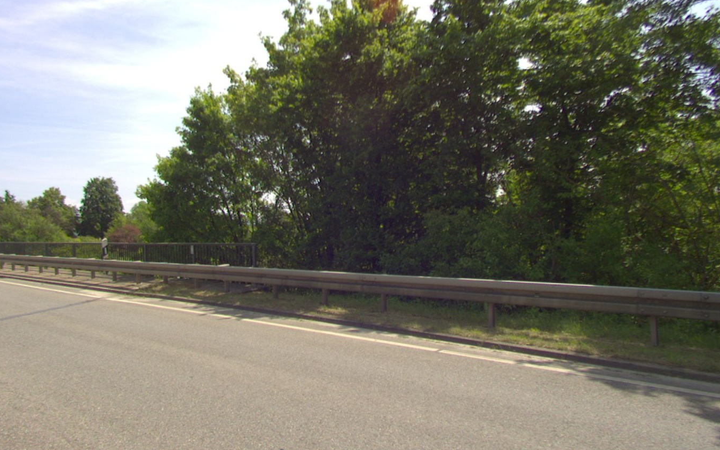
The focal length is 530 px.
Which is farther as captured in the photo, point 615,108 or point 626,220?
point 615,108

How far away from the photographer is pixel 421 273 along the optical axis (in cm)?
1187

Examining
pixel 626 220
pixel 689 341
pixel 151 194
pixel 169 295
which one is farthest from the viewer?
pixel 151 194

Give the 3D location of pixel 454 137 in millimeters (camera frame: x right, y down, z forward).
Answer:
(2070, -1888, 12063)

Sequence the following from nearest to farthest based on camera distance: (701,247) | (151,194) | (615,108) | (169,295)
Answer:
(701,247), (615,108), (169,295), (151,194)

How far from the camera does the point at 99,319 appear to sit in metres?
10.2

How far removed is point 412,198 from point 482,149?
323 cm

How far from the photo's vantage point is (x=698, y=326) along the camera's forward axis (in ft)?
20.1

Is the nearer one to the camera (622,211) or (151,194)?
(622,211)

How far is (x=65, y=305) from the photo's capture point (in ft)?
41.0

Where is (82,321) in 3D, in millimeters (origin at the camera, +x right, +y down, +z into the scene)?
(-5440, 1841, 10013)

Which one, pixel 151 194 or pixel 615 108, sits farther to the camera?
pixel 151 194

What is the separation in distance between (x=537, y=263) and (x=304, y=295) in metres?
4.58

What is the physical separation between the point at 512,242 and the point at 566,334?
2638mm

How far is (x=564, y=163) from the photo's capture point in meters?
10.9

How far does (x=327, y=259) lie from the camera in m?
17.8

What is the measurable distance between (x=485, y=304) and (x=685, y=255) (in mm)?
5495

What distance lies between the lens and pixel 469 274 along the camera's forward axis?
10473mm

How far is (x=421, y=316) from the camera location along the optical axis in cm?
1057

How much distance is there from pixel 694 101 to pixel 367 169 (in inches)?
260

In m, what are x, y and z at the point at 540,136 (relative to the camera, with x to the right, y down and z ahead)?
(3.59, -1.72, 11.05)

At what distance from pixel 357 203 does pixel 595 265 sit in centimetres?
633

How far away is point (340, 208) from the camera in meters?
13.9
